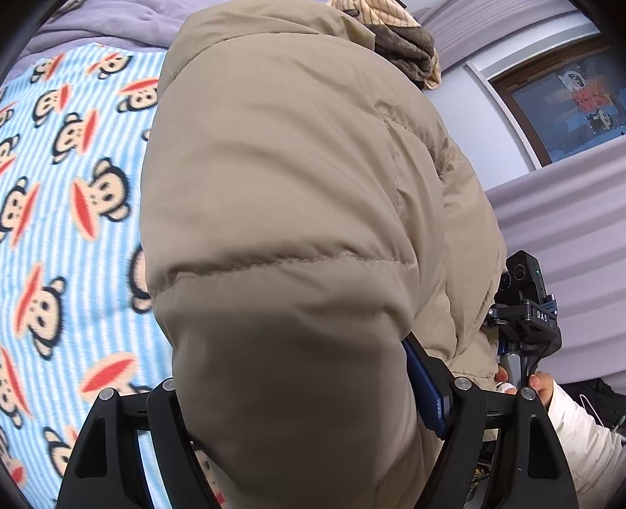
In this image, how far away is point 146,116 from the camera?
21.7 cm

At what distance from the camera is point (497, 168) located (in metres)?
0.82

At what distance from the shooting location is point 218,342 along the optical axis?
6.2 centimetres

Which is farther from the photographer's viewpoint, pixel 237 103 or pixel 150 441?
pixel 150 441

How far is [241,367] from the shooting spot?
0.06 m

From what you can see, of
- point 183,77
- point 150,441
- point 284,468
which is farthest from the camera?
point 150,441

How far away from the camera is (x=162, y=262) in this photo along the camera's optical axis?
6.5 cm

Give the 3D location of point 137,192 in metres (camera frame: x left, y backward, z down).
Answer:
(0.177, -0.195, -0.065)

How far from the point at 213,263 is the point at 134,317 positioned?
0.17 metres

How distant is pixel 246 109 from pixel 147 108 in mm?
280

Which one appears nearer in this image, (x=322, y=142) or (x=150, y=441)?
(x=322, y=142)

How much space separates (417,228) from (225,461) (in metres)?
0.11

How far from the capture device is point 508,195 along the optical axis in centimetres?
77.0

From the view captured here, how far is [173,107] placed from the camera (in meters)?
0.08

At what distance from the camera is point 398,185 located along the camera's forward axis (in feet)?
0.28

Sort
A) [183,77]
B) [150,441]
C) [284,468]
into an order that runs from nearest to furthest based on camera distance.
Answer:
[284,468] < [183,77] < [150,441]

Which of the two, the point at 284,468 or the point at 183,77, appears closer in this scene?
the point at 284,468

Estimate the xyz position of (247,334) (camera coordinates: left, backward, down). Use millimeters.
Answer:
(18, -62, 21)

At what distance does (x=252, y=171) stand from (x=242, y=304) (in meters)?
0.04

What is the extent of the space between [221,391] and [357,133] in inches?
3.73

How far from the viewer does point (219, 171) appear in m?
0.07

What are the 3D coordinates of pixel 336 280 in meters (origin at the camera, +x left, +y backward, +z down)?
(-0.006, -0.067, 0.007)

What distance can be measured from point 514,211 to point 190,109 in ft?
3.68
